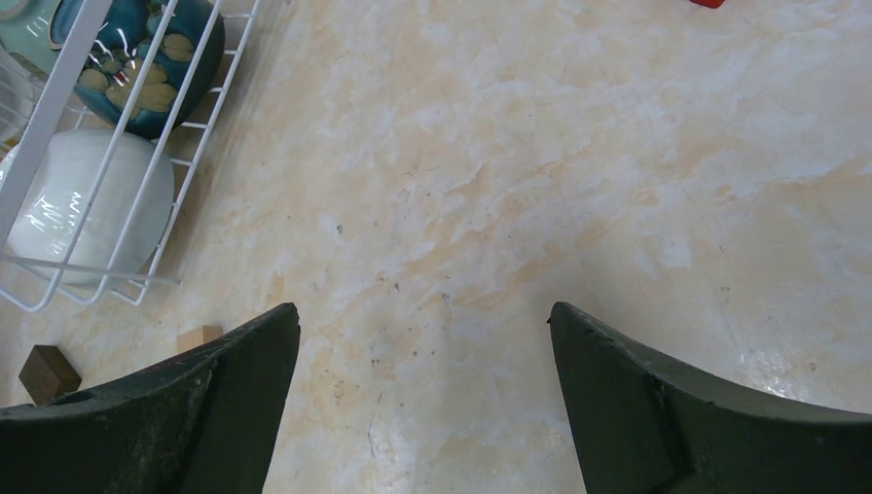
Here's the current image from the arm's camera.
- Which way is the wooden block at (49, 378), left or right of the gripper jaws? Reply in plain English.
- It's left for the wooden block at (49, 378).
- how far left or right do the fingers have to go to be in line with the white bowl at (40, 236)
Answer in cm. A rough figure will do. Reply in plain English.
- That's 24 centimetres left.
- gripper has to go right for the dish rack at (56, 107)? (Y/N)
- N
